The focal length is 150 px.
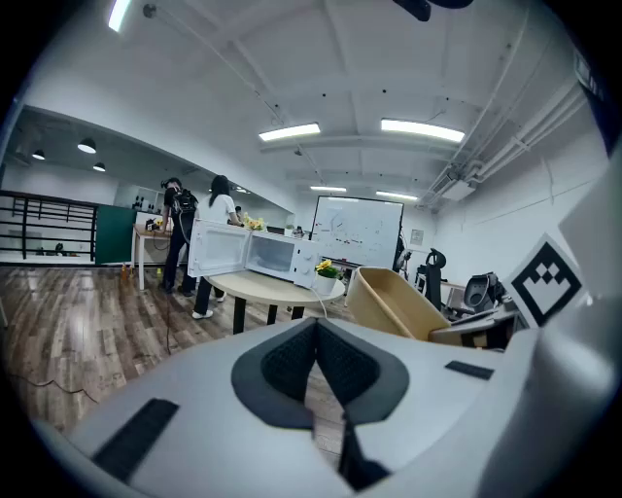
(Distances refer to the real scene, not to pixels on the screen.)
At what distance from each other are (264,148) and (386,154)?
3.259 m

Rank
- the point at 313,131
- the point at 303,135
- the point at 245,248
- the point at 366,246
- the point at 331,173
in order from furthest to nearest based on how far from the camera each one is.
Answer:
the point at 331,173, the point at 303,135, the point at 313,131, the point at 366,246, the point at 245,248

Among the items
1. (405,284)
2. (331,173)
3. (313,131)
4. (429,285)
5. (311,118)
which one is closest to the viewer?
(405,284)

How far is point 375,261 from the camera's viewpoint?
178.7 centimetres

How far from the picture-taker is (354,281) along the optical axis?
0.591 feet

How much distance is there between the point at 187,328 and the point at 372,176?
5377 mm

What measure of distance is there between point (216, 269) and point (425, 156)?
4.063 metres

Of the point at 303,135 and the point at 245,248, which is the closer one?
the point at 245,248

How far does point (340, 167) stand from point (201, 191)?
4.257 meters

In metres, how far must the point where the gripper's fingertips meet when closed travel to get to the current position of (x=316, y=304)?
0.571

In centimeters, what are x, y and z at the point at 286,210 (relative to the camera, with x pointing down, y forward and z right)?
(-140.4, 528.3, -98.5)

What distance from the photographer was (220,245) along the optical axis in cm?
64.3

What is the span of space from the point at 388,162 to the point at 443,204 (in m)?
2.568

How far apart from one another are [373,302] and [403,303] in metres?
0.113

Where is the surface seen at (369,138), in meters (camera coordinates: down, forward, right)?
(-2.348, 2.588, 1.214)

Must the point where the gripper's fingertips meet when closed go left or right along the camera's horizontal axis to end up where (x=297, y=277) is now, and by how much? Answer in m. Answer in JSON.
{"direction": "left", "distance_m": 0.088}

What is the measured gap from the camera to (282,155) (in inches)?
153.36

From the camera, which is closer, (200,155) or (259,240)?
(259,240)

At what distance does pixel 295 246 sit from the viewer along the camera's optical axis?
80.6cm

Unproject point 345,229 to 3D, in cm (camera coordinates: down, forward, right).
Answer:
(-26.6, 196.7, 44.6)

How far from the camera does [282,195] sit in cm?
518.1

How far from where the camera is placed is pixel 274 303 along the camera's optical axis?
56.1cm

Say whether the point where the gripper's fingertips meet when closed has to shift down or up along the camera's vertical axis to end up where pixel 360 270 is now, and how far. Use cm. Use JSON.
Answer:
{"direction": "up", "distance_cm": 2.2}

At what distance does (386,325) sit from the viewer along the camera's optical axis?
0.124 metres

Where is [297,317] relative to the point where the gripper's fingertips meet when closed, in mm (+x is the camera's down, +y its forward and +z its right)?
(419, 833, -110)

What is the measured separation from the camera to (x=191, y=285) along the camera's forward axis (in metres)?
1.644

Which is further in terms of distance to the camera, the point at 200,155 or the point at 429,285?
the point at 200,155
